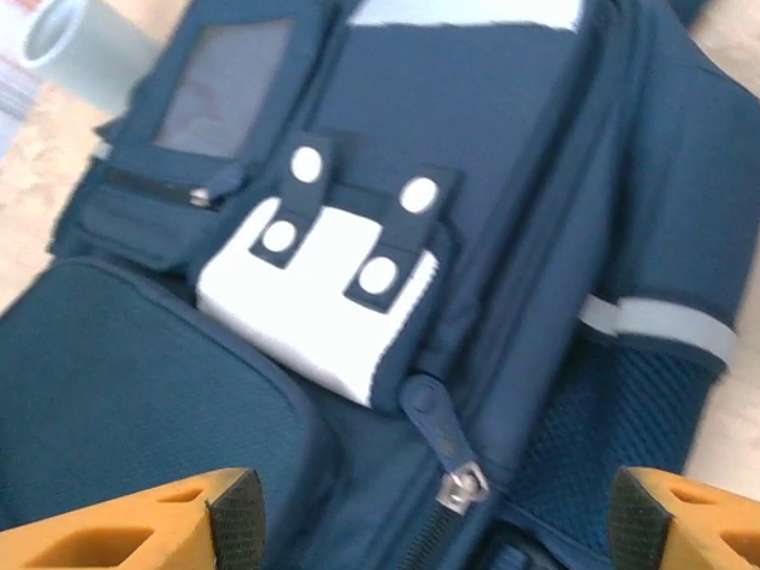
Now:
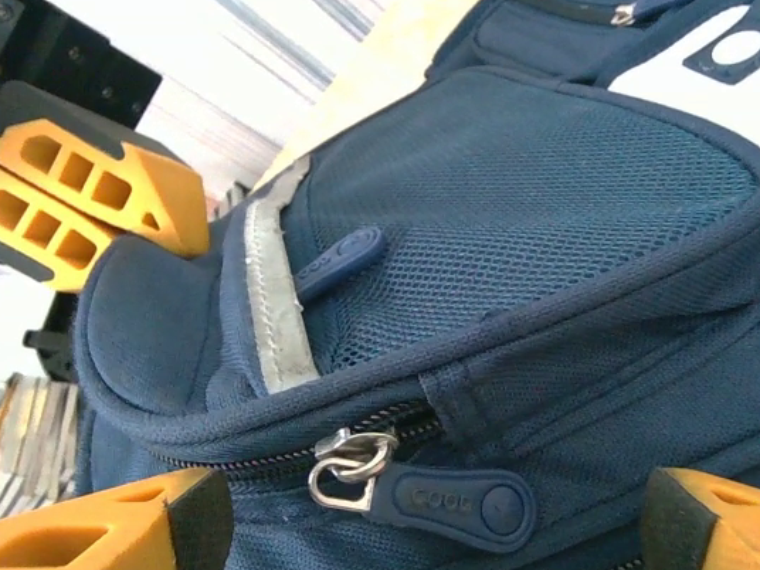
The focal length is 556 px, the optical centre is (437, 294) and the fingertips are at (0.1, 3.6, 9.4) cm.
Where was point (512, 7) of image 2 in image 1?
[109, 189]
